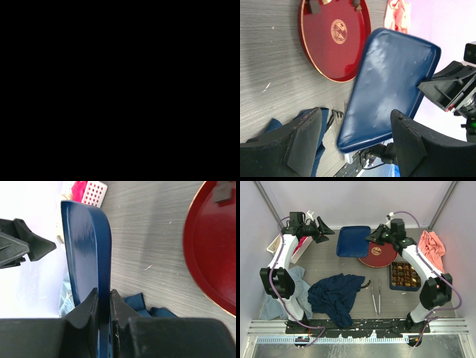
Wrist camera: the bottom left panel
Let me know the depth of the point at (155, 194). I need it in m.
0.421 meters
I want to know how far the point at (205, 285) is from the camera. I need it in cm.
31.6 centimeters
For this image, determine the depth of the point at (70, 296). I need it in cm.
61.1 centimeters
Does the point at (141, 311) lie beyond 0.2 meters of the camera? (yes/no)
yes
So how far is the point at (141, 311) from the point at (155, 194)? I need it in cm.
30.1 centimeters
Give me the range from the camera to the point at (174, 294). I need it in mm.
375 millimeters
